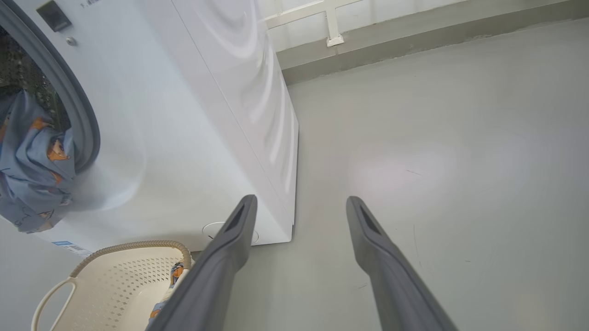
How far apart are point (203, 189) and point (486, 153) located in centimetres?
57.4

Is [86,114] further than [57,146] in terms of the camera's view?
No

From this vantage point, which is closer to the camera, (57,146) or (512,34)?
(57,146)

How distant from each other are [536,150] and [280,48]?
100.9 cm

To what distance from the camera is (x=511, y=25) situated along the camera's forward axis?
2.558ft

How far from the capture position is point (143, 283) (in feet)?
1.659

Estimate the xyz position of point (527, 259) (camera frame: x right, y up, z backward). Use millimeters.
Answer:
(361, -147, -340)

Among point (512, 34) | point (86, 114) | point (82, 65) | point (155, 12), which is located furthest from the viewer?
point (512, 34)

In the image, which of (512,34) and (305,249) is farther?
(512,34)

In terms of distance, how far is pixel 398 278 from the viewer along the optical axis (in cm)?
6.8

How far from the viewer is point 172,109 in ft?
0.801

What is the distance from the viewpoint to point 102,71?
230mm

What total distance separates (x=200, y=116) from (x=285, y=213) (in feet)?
0.874

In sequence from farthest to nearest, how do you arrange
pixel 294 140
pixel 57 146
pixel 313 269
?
pixel 294 140
pixel 313 269
pixel 57 146

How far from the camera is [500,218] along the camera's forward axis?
39.2 centimetres

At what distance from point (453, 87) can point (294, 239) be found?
0.640 metres

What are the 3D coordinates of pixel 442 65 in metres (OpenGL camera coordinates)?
(0.505, 0.339, -0.770)

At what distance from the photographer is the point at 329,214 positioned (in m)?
0.502

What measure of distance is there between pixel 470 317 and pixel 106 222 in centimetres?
63.1

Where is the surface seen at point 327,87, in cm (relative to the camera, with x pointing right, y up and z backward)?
(13.0, 30.4, -90.2)

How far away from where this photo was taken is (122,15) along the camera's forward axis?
0.593 ft

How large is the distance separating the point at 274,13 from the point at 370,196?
874 millimetres

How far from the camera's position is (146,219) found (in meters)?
0.416
